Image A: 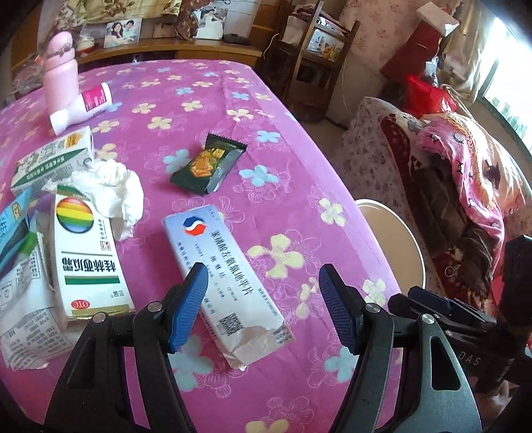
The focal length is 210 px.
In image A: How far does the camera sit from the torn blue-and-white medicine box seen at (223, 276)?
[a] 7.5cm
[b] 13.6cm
[b] 13.6cm
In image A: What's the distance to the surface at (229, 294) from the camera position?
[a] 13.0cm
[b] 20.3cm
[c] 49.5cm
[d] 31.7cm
[a] 13.0cm
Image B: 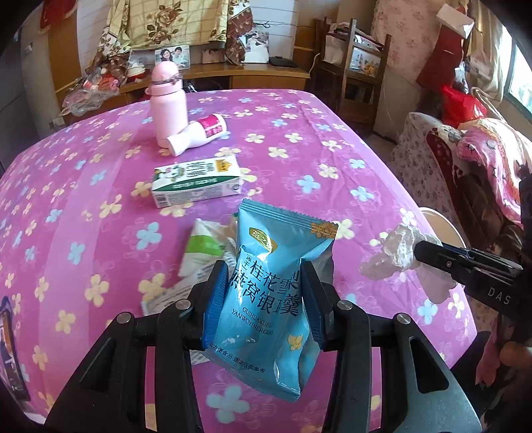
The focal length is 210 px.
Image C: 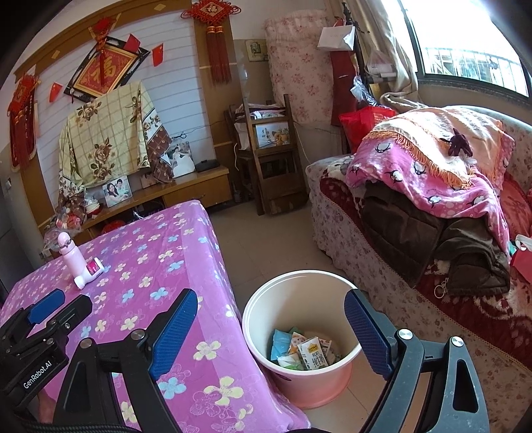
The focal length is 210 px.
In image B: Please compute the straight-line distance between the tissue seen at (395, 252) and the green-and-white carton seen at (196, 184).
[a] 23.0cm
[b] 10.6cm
[a] 23.0cm
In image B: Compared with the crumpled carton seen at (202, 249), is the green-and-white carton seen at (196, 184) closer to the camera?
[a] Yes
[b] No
[b] No
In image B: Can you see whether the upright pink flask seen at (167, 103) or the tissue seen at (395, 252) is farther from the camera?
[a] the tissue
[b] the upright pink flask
[b] the upright pink flask
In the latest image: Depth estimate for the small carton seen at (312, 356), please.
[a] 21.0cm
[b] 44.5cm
[b] 44.5cm
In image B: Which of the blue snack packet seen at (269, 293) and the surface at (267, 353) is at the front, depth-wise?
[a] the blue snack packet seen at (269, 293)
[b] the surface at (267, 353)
[b] the surface at (267, 353)
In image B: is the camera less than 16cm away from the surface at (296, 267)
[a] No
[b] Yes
[b] Yes
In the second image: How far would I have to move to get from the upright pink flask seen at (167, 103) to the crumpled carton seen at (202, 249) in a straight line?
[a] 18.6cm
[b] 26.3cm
[b] 26.3cm
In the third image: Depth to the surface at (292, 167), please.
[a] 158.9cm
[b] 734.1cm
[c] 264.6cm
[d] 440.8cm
[a] 158.9cm
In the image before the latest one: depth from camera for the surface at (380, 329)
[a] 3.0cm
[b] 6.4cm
[b] 6.4cm
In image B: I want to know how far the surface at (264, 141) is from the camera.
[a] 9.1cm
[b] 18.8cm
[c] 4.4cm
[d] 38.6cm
[d] 38.6cm
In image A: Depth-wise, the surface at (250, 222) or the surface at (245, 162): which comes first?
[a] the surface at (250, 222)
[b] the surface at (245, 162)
[a] the surface at (250, 222)
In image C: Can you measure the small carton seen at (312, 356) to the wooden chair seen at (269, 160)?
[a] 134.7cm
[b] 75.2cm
[a] 134.7cm
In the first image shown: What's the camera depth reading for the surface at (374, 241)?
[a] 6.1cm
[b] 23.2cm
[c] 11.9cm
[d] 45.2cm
[b] 23.2cm
